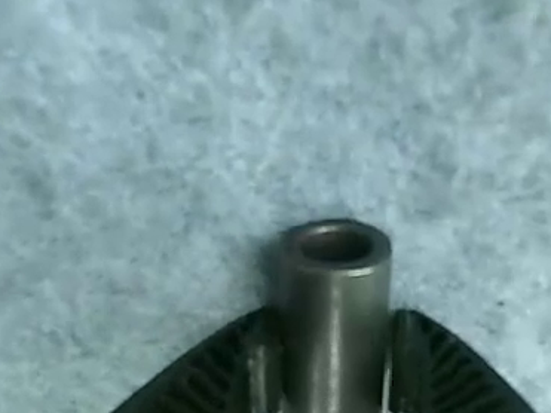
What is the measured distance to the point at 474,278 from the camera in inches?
4.33

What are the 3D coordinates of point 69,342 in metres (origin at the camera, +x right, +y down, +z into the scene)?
(-0.037, 0.024, 0.125)

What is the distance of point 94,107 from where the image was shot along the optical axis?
103 millimetres

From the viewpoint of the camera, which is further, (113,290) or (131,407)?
(113,290)

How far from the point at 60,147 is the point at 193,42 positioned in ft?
0.091

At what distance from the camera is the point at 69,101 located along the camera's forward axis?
103 mm

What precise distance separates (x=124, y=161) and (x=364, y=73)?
4.0 centimetres

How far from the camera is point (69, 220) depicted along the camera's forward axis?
11.3 cm

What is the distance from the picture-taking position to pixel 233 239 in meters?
0.111

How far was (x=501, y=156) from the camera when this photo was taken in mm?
100

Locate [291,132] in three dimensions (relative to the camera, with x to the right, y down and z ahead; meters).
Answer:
(0.002, -0.011, 0.102)

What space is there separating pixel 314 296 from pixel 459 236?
0.088ft

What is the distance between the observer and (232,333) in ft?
0.362

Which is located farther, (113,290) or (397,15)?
(113,290)

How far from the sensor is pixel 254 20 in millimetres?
95

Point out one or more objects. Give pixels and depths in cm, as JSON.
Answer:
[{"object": "dark steel sleeve", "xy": [334, 278], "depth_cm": 9.7}]
